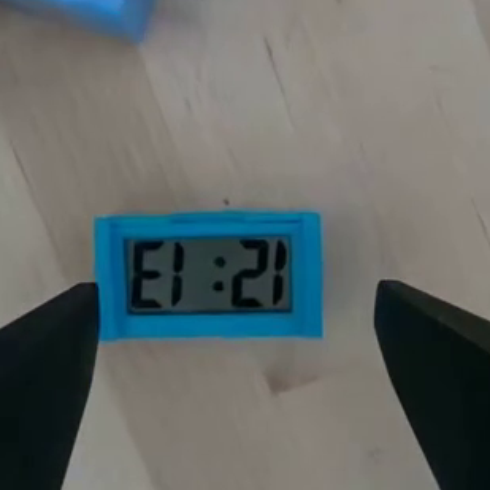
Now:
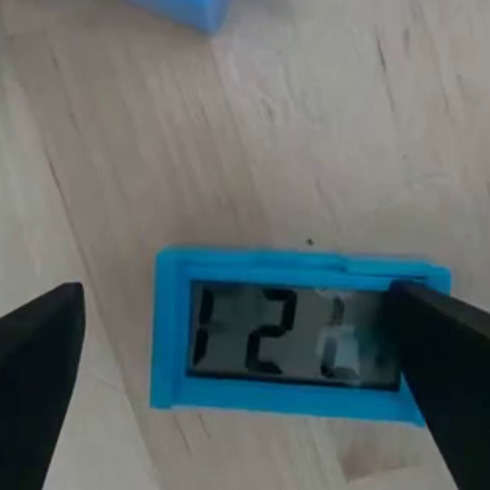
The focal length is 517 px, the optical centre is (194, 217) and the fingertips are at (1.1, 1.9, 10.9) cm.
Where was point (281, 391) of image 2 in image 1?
[203, 320]
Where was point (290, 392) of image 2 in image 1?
[210, 321]
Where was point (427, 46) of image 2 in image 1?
[304, 43]
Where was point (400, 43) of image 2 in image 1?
[283, 41]
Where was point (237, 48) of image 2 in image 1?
[158, 53]
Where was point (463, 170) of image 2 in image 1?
[342, 136]
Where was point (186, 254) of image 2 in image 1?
[120, 219]
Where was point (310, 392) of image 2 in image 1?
[225, 319]
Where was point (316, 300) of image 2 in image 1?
[227, 244]
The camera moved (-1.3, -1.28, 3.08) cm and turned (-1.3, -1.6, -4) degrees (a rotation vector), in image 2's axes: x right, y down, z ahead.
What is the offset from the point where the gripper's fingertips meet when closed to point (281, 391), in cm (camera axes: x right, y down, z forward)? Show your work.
Match in image 1: (203, 320)
Lens distortion: small
With the camera's turn undone = (203, 320) rotated by (1.3, 1.6, 4) degrees = (211, 309)
Parallax in y = 309 - 391 = -82 px
Pixels from centre = 309 - 217 = 92 px
Depth = (focal length · move down - pixels from centre · move ahead) / parallax = (517 · (-1.28) - 92 · 3.08) / (-82) = (-661.76 - 283.36) / (-82) = -945.12 / (-82) = 11.5 cm
Right of the camera = (x - centre x) · depth / focal length = (281 - 194) · 11.5 / 517 = 1.9 cm
Down from the camera = (y - centre y) · depth / focal length = (391 - 217) · 11.5 / 517 = 3.9 cm
From the fingertips = (right, down, depth) - fingertips = (1.9, 3.9, 11.5) - (1.1, 1.9, 10.9) = (0.8, 2.0, 0.6) cm
Would the fingertips close on that exact spot? no
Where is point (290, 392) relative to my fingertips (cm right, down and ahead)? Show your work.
Match in image 1: (210, 321)
Lens distortion: small
With the camera's turn undone = (210, 321) rotated by (1.3, 1.6, 4) degrees = (217, 310)
Parallax in y = 310 - 392 = -82 px
Pixels from centre = 310 - 217 = 93 px
Depth = (focal length · move down - pixels from centre · move ahead) / parallax = (517 · (-1.28) - 93 · 3.08) / (-82) = (-661.76 - 286.44) / (-82) = -948.2 / (-82) = 11.6 cm
Right of the camera = (x - centre x) · depth / focal length = (290 - 194) · 11.6 / 517 = 2.2 cm
Down from the camera = (y - centre y) · depth / focal length = (392 - 217) · 11.6 / 517 = 3.9 cm
From the fingertips = (right, down, depth) - fingertips = (2.2, 3.9, 11.6) - (1.1, 1.9, 10.9) = (1.1, 2.0, 0.7) cm
Would the fingertips close on that exact spot? no
